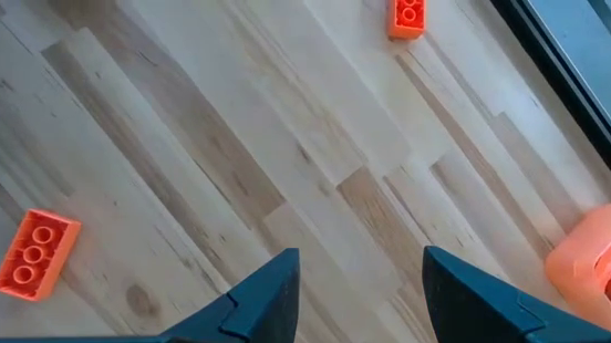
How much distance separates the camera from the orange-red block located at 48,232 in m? ~0.285 metres
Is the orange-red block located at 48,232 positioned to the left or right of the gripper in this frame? left
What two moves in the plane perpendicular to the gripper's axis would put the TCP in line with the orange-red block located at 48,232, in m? 0.238 metres left / 0.069 metres down
